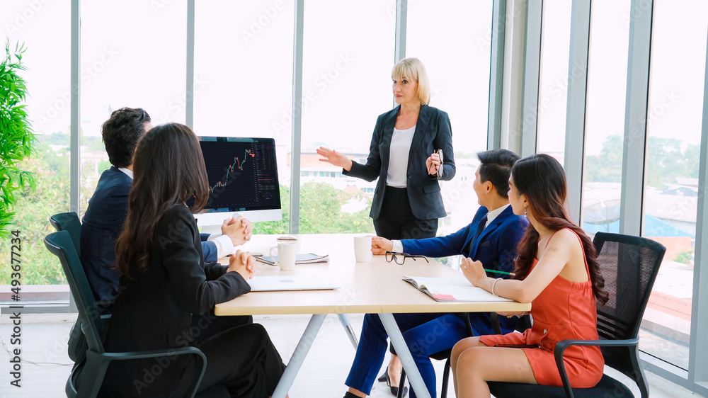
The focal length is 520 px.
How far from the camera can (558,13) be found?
3.88 metres

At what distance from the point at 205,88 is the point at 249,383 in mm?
2870

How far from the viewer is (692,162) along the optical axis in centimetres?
272

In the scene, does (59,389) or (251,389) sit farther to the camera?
(59,389)

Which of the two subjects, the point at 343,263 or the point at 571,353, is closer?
the point at 571,353

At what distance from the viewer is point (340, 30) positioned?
13.5 ft

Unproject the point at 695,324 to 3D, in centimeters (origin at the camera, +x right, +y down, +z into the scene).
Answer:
(171, 63, 259)

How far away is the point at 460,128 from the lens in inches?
172

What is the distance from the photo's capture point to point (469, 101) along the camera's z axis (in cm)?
438

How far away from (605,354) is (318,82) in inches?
117

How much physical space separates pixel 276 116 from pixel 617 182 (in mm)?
2468

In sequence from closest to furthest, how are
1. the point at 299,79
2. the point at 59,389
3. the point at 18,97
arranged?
the point at 59,389 → the point at 18,97 → the point at 299,79

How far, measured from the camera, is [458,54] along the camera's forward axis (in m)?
4.29

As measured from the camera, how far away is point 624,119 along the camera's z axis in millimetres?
3135

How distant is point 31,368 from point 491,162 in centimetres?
278

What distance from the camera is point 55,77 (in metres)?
3.75

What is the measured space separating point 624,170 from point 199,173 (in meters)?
2.56

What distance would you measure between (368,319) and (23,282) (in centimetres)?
292

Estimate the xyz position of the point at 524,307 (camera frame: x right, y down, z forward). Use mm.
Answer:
(506, 322, 1530)

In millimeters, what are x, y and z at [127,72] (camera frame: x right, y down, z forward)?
(-1671, -934, 3818)

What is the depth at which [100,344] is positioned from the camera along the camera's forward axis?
4.43 ft

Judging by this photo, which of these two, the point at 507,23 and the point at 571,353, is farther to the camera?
the point at 507,23

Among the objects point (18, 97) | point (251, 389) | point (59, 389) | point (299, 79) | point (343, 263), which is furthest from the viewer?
point (299, 79)
